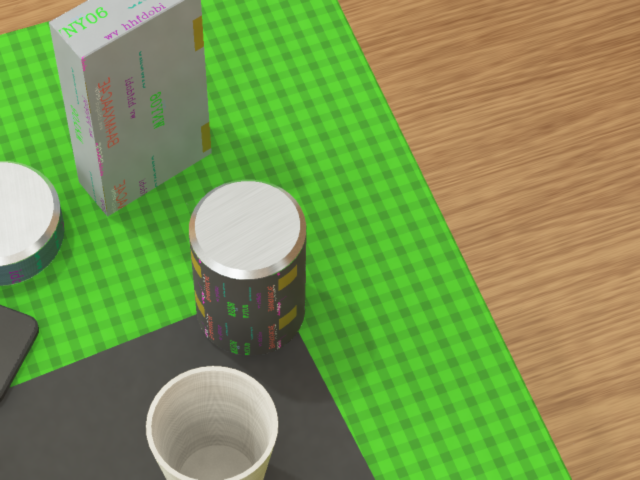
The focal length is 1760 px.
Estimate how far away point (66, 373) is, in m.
1.17
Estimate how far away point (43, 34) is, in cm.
132.1
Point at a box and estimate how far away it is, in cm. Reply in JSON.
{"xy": [132, 93], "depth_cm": 114.6}
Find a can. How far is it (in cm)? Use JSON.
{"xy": [249, 266], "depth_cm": 109.0}
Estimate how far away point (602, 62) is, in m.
2.15
